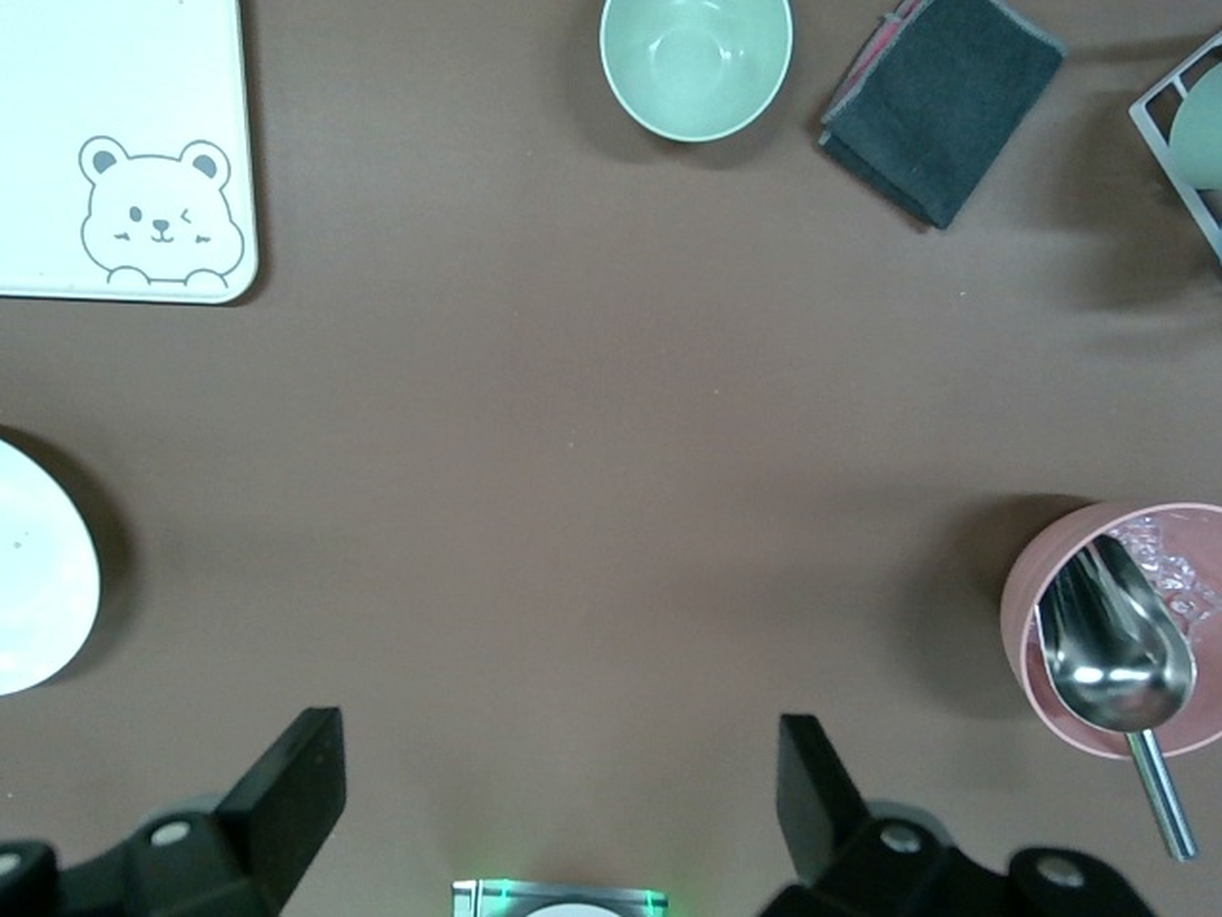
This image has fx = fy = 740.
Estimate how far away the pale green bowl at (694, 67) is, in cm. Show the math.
Physical size ≈ 11.5 cm
Edges: (606, 70), (785, 70)
Size in pixels = 785 − 606 = 179 px
Depth = focal length × physical size ÷ size in pixels = 740 × 11.5 ÷ 179 = 47.5 cm
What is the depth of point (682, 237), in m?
0.53
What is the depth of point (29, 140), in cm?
51.5
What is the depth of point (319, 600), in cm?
59.8
